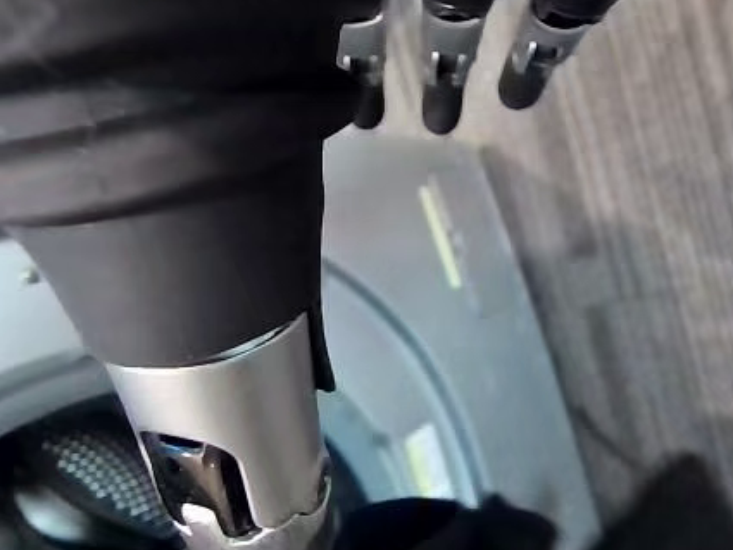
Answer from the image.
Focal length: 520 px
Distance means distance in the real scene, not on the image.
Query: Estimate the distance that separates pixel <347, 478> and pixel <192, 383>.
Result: 0.276 m
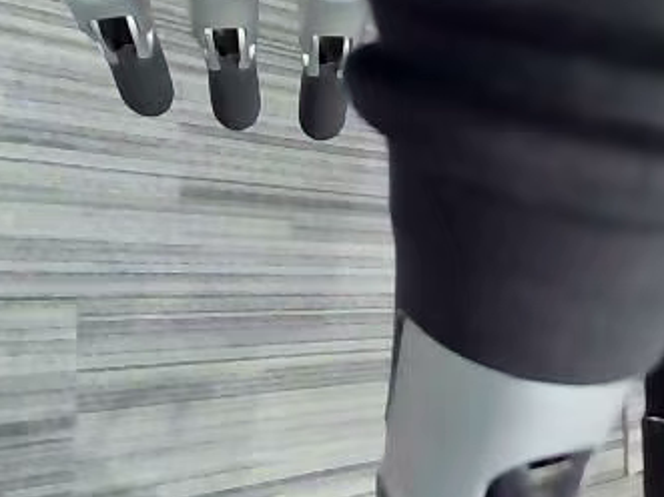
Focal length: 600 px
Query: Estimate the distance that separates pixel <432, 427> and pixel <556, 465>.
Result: 0.018 m
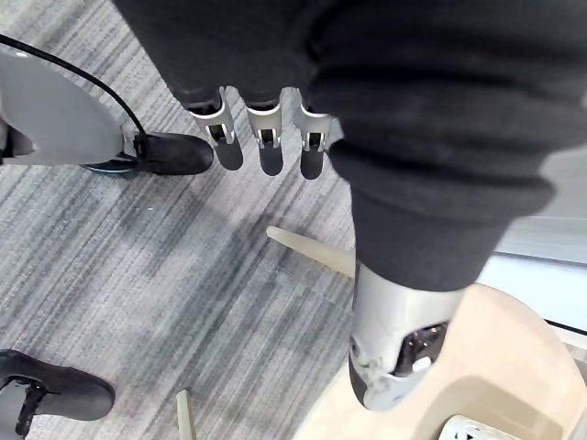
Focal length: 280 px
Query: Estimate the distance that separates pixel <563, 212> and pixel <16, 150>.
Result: 0.595 m
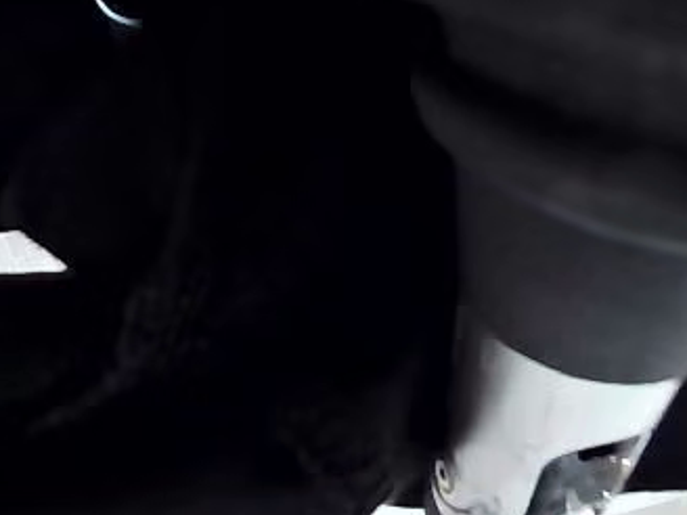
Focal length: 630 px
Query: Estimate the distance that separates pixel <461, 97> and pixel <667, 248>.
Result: 0.024 m
